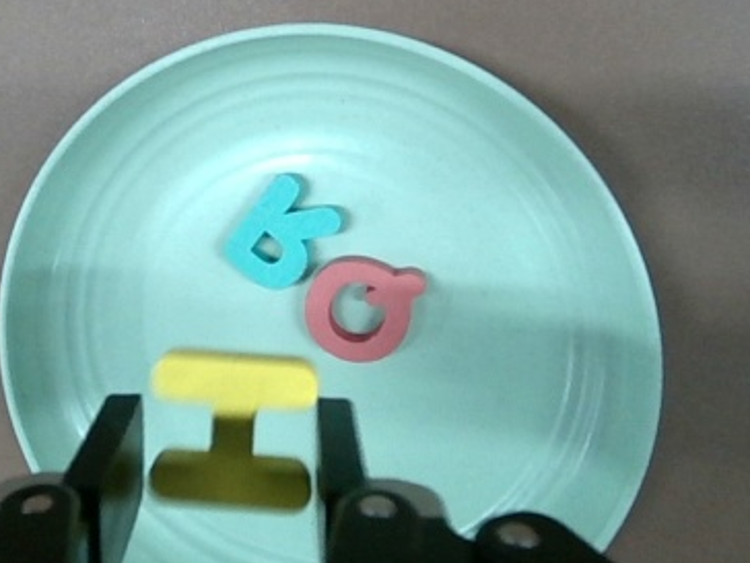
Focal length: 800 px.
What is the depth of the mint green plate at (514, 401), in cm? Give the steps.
Real size ≈ 19.0 cm
Edge pixels: (17, 223), (655, 314)
Apparent size = √((655 − 17)² + (314 − 223)²) = 644 px
Distance = focal length × real size / apparent size = 800 × 19.0 / 644 = 23.6 cm
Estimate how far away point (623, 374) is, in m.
0.225
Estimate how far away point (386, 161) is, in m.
0.246
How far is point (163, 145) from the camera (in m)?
0.255
